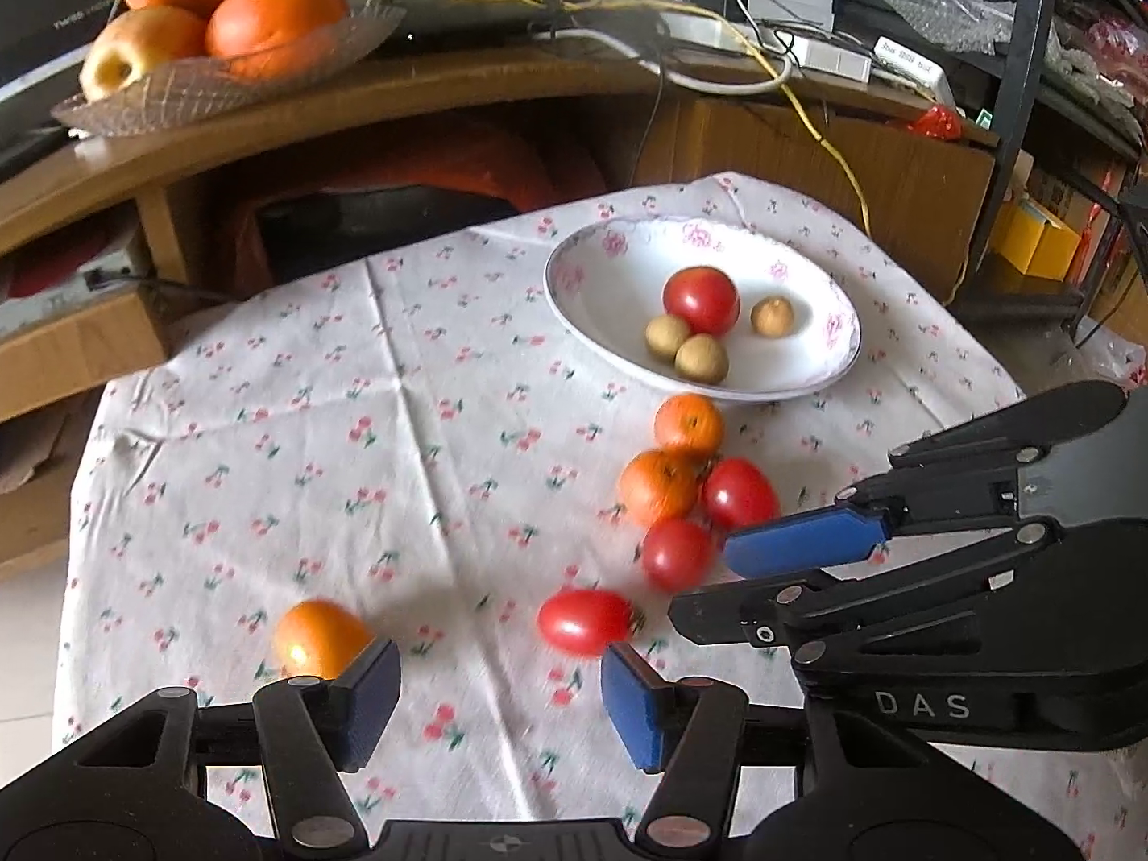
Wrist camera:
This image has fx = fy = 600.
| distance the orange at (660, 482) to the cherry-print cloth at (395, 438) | 12.9 centimetres. |
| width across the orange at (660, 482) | 3.3 centimetres. |
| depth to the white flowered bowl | 34.7 centimetres. |
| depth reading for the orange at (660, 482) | 23.5 centimetres. |
